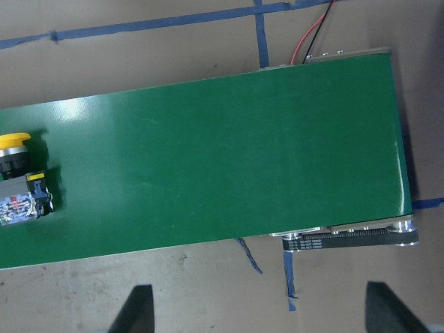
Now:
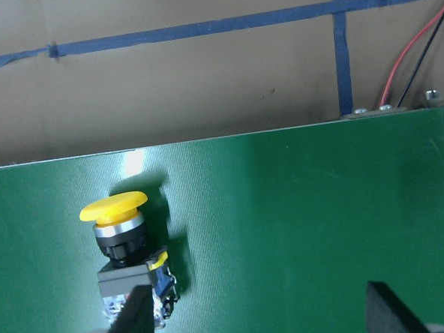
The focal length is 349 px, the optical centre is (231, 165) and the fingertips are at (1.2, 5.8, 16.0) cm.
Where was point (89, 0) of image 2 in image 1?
[82, 0]
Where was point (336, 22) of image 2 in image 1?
[257, 20]
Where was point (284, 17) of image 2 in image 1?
[222, 16]
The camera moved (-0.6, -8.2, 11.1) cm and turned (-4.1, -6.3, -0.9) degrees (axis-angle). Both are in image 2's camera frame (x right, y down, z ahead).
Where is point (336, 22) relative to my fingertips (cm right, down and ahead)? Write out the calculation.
Match in image 1: (257, 20)
Lens distortion: small
Corrected for the turn = (257, 20) rotated by (4.1, 6.3, 0.9) degrees = (300, -12)
Parallax in x = 300 - 336 = -36 px
Pixels from centre = 300 - 231 = 69 px
Depth = (focal length · move right - pixels from centre · move ahead) / parallax = (349 · (-0.6) - 69 · 11.1) / (-36) = (-209.4 - 765.9) / (-36) = -975.3 / (-36) = 27.1 cm
Right of the camera = (x - centre x) · depth / focal length = (336 - 231) · 27.1 / 349 = 8.2 cm
Down from the camera = (y - centre y) · depth / focal length = (22 - 165) · 27.1 / 349 = -11.1 cm
Offset = (right, down, depth) - fingertips = (8.2, -11.1, 27.1) - (1.2, 5.8, 16.0) = (7.0, -16.9, 11.1) cm
If I closed now, would that point be between the fingertips? no
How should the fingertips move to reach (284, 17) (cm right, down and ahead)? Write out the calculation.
Match in image 1: (222, 16)
Lens distortion: small
Corrected for the turn = (222, 16) rotated by (4.1, 6.3, 0.9) degrees = (263, -15)
Parallax in y = -15 - 17 = -32 px
Pixels from centre = -15 - 165 = -180 px
Depth = (focal length · move down - pixels from centre · move ahead) / parallax = (349 · (-8.2) - (-180) · 11.1) / (-32) = (-2861.8 - (-1998)) / (-32) = -863.8 / (-32) = 27.0 cm
Right of the camera = (x - centre x) · depth / focal length = (284 - 231) · 27.0 / 349 = 4.1 cm
Down from the camera = (y - centre y) · depth / focal length = (17 - 165) · 27.0 / 349 = -11.4 cm
Offset = (right, down, depth) - fingertips = (4.1, -11.4, 27.0) - (1.2, 5.8, 16.0) = (2.9, -17.2, 11.0) cm
If I closed now, would that point be between the fingertips? no
